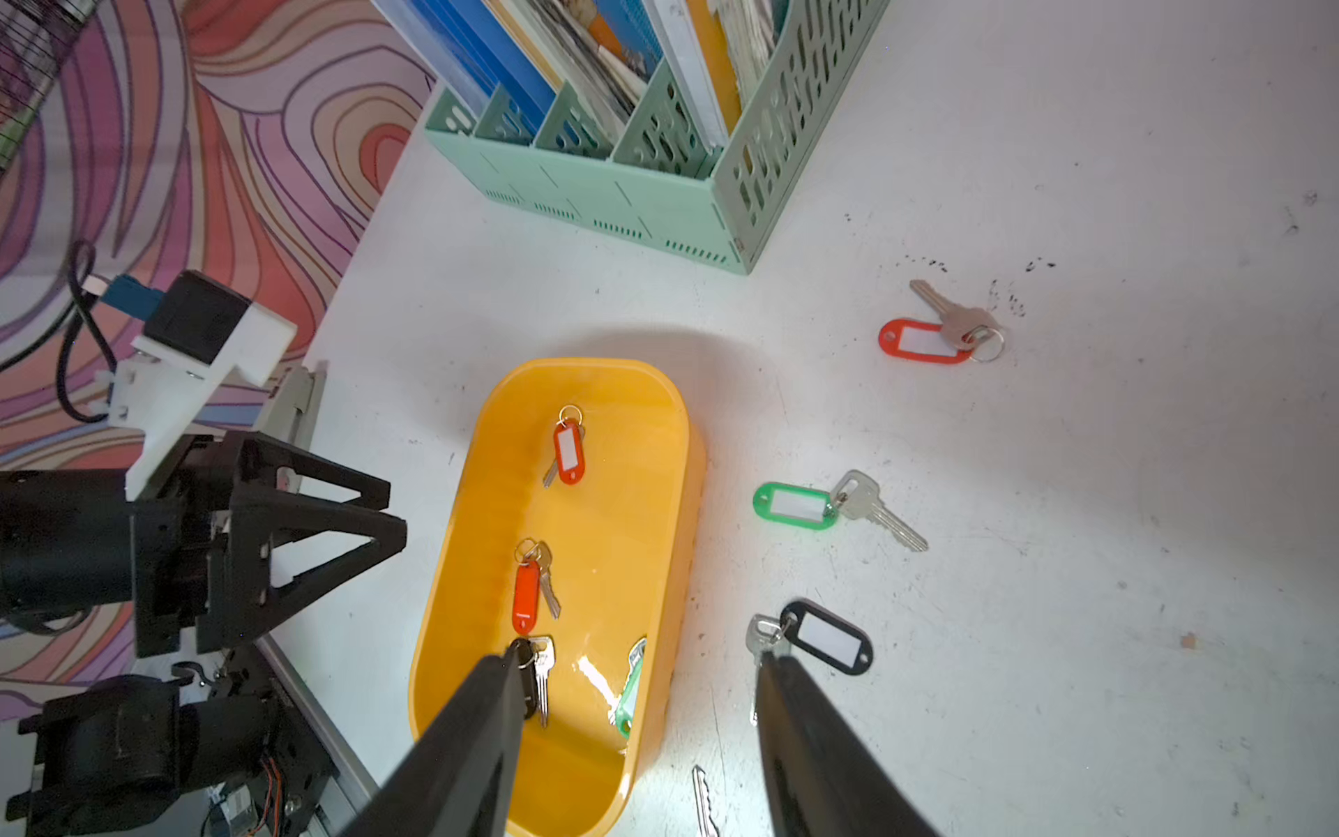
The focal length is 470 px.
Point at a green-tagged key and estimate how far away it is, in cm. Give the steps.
Location: (788, 503)
Endpoints: (753, 498), (836, 513)
Apparent span = √((836 - 753)² + (513 - 498)²) = 84 px
Actual span ≈ 4.9 cm
Distance = focal length · actual span / apparent span = 470 · 4.9 / 84 = 27.4 cm
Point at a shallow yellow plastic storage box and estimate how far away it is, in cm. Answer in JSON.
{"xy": [616, 524], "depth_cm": 33.5}
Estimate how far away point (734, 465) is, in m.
0.31
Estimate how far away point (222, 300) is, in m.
0.21
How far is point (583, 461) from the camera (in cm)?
36.1
